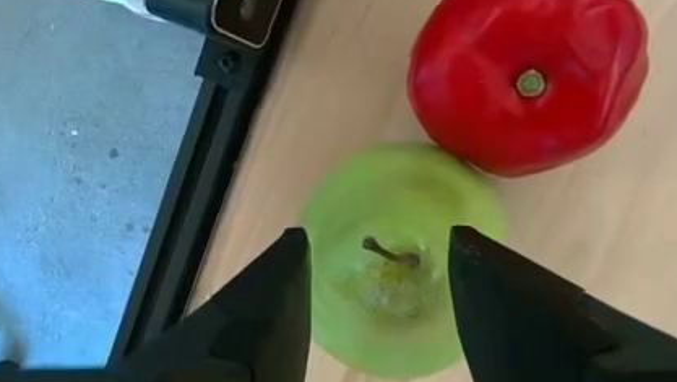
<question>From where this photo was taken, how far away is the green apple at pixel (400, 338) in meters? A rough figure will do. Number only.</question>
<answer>0.14</answer>
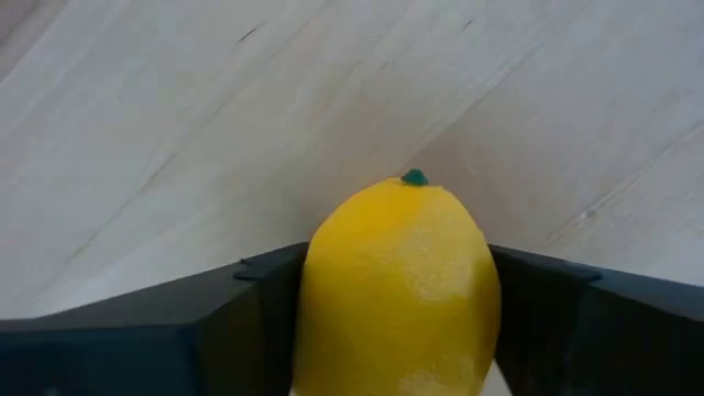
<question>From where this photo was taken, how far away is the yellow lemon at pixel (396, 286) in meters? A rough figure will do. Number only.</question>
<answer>0.07</answer>
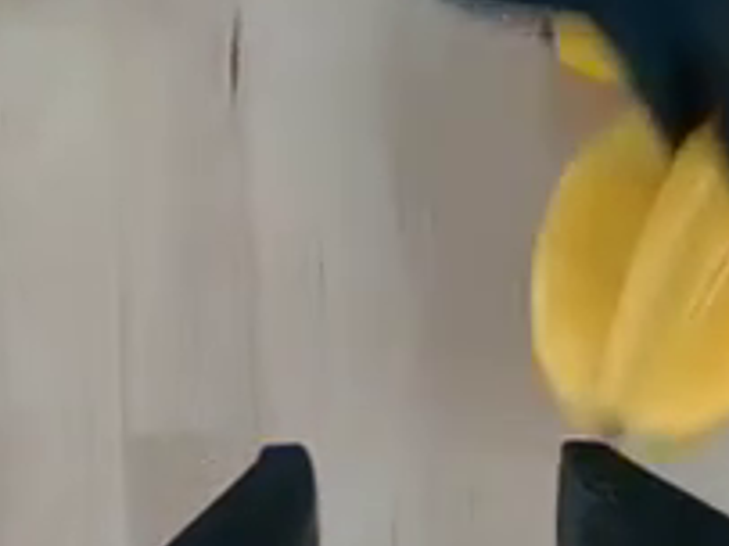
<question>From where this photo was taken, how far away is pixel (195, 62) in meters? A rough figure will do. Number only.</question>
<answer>0.39</answer>
